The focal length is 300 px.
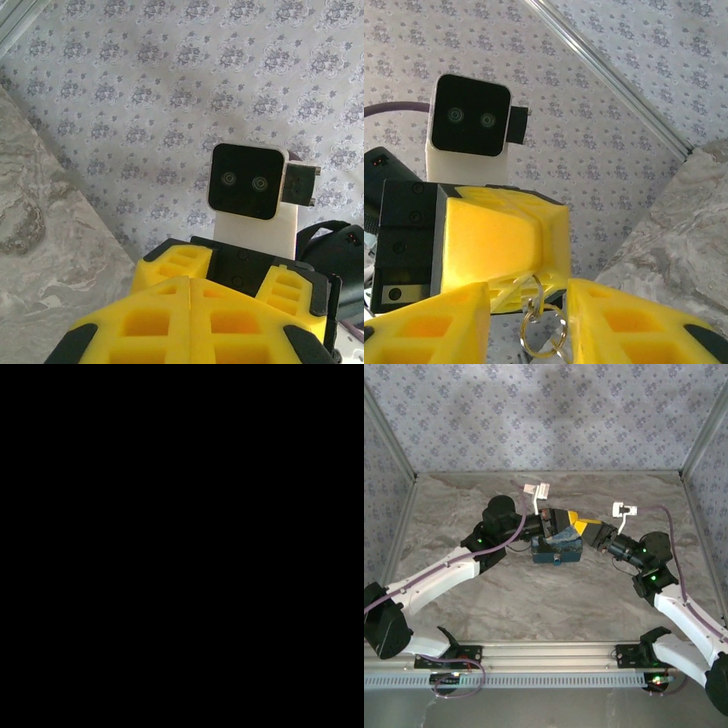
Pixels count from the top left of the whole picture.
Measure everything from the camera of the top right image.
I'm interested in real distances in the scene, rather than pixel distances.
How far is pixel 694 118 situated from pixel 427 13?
74.6 cm

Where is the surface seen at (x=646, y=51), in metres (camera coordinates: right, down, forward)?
(0.239, -0.313, 0.722)

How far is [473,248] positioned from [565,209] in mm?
41

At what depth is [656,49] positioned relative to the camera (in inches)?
27.49

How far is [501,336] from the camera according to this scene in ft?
2.503

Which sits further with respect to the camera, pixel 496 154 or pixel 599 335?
pixel 496 154

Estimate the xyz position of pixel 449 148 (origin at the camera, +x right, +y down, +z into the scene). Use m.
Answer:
(-0.053, -0.019, 0.160)

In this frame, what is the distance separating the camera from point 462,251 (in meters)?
0.098

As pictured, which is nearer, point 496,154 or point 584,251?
point 496,154

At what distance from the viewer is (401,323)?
64 millimetres

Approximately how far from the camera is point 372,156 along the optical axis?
21.2 cm

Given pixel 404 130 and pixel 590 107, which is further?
pixel 590 107

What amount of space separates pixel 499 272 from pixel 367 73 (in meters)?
0.804

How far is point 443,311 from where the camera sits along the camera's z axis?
70 millimetres

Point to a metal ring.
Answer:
(543, 333)

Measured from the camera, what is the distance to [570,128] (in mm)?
832

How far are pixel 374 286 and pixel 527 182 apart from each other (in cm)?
65.7

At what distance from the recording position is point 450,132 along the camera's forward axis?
15.8cm
